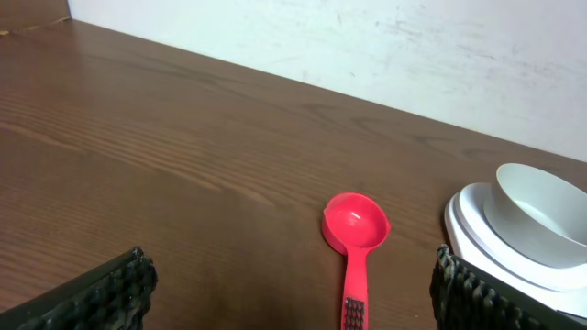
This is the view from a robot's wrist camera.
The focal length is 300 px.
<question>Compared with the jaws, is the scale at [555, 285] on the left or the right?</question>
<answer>Right</answer>
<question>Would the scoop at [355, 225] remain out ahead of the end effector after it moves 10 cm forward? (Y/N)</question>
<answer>Y</answer>
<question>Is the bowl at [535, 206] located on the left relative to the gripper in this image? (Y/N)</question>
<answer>N</answer>
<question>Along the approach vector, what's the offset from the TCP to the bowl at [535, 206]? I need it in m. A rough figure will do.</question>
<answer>Approximately 0.22 m</answer>
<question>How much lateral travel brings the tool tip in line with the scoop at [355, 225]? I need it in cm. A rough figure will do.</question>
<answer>Right 6 cm</answer>
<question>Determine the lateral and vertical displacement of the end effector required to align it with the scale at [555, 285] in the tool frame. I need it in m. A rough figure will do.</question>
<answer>Right 0.25 m, then down 0.16 m</answer>
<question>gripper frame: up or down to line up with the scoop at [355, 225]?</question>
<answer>Down</answer>
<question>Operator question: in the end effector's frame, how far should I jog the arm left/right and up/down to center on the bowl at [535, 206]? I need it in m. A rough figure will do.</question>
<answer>Right 0.28 m, then down 0.12 m</answer>
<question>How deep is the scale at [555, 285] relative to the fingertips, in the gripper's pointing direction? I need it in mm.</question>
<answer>Approximately 134 mm</answer>
